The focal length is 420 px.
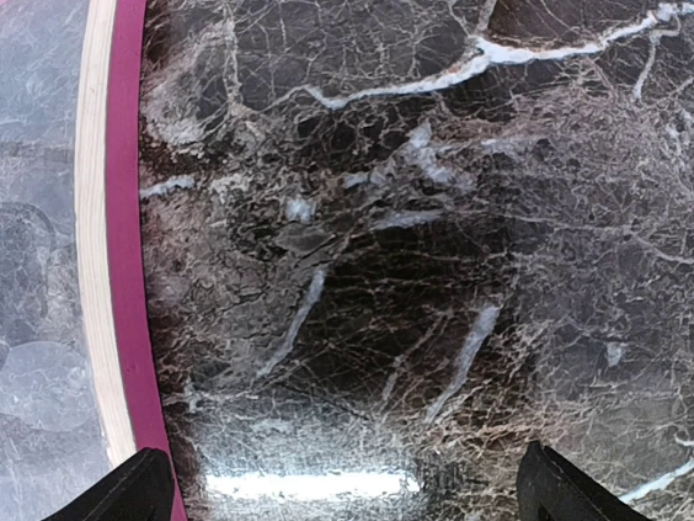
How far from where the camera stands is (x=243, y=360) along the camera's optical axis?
0.134 m

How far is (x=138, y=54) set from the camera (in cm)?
13.8

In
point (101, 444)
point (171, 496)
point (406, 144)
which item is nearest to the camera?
point (171, 496)

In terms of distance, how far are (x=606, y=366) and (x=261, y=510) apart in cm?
13.0

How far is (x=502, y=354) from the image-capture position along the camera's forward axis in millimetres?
121

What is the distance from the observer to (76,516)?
5.7 centimetres

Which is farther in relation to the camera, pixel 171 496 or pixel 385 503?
pixel 385 503

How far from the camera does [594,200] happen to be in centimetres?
11.5

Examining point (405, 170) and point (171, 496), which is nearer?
point (171, 496)

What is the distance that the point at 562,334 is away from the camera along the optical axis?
0.117m

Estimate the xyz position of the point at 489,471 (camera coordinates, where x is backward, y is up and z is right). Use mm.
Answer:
(-122, -69, 47)

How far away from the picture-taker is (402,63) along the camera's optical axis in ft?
0.406

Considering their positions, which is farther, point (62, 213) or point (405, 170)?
point (62, 213)

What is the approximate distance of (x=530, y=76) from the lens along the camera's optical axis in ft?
0.384

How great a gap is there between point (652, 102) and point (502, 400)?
0.366 ft

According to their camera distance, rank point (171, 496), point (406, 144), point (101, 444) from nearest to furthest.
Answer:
point (171, 496)
point (406, 144)
point (101, 444)

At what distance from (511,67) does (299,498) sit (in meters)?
0.162

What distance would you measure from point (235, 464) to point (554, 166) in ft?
0.482

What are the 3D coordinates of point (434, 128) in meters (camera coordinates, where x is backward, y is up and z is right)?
(-0.123, 0.040, 0.027)

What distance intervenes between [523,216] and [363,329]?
2.35 inches

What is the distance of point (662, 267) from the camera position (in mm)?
111

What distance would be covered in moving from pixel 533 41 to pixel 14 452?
29.8 centimetres

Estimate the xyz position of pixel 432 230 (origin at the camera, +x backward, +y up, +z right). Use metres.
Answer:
(-0.124, 0.009, 0.025)
